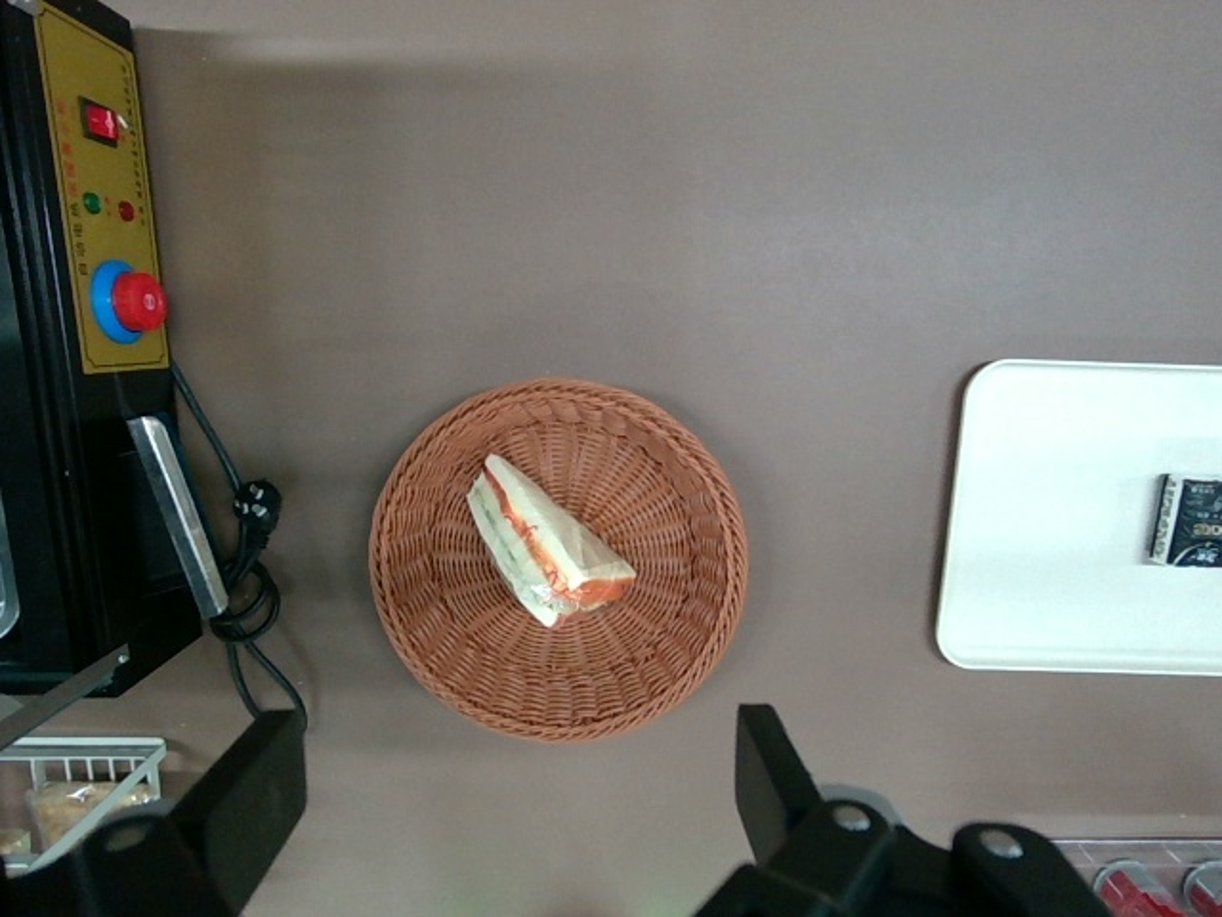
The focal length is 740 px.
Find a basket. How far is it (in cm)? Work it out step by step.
Position in the image: (659, 480)
Edge pixels: (369, 559), (747, 559)
Size in pixels = 747 - 369 = 378 px
Real size ≈ 29.3 cm
Distance = focal length * real size / size in pixels = 740 * 29.3 / 378 = 57.4 cm
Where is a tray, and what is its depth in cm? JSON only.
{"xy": [1051, 516], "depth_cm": 62.1}
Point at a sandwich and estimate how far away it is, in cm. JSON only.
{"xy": [545, 545], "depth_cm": 52.2}
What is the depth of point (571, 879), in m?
0.69
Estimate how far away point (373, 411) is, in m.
0.61
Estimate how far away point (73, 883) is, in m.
0.09
